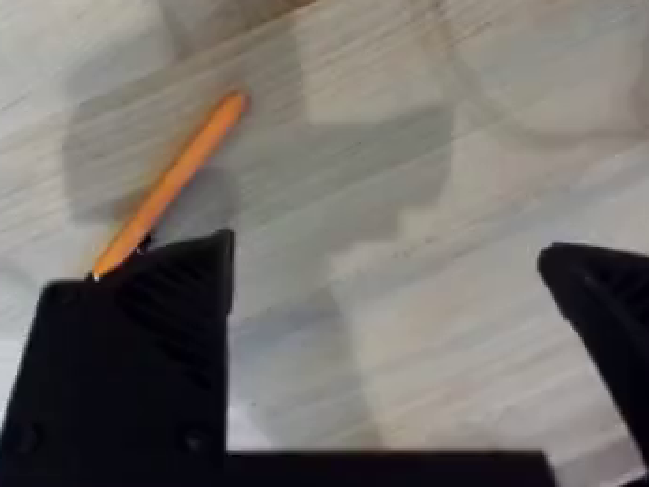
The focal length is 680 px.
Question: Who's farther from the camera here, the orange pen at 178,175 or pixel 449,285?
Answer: pixel 449,285

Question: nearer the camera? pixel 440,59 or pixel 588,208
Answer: pixel 440,59

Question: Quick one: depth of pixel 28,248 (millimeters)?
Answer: 308

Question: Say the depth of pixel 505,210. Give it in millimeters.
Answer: 380

